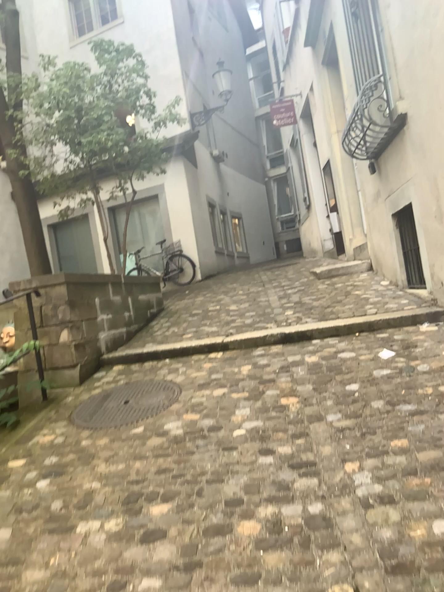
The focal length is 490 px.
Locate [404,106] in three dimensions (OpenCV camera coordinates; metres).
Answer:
(1.44, -1.43, 3.86)

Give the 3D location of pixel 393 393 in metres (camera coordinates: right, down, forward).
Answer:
(0.93, 0.56, 2.67)

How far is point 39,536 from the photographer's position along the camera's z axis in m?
1.96

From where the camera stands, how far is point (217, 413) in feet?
9.16

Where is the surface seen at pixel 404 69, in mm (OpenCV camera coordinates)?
(1355, -1624, 3643)

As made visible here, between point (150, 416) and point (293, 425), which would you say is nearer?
point (293, 425)

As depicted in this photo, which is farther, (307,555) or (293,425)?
(293,425)

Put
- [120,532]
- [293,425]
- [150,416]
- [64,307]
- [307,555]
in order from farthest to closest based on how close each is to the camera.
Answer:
[64,307] > [150,416] > [293,425] > [120,532] > [307,555]

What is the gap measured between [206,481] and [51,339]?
213 cm

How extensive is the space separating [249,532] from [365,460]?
62 centimetres

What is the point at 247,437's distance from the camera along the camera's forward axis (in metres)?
2.49

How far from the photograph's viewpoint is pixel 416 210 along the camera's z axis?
12.9ft

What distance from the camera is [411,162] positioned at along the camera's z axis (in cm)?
391

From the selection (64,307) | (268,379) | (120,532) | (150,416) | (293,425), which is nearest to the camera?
(120,532)

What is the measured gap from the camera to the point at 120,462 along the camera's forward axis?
2428mm

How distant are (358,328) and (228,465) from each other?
6.30 ft

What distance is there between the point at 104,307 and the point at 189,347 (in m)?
0.88

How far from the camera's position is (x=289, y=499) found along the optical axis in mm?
1956

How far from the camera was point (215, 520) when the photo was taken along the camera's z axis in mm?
1898

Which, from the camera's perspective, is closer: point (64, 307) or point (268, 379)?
point (268, 379)

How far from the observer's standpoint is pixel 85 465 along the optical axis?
8.08 feet

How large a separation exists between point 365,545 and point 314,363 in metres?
1.70

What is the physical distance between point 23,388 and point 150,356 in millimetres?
1024
